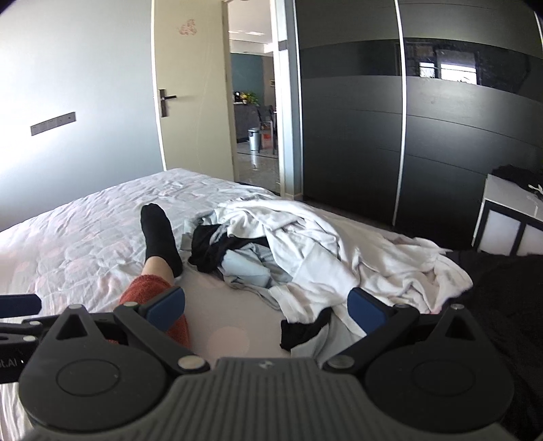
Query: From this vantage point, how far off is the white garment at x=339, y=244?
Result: 48 centimeters.
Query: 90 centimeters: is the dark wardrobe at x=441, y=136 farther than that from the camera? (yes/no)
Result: Yes.
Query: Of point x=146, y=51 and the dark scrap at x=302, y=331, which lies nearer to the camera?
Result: The dark scrap at x=302, y=331.
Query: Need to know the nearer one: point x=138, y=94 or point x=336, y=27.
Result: Point x=336, y=27.
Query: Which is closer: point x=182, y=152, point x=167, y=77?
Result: Point x=167, y=77.
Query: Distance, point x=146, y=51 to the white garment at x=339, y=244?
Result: 235 centimeters.
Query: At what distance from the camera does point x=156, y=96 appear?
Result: 187 centimeters.
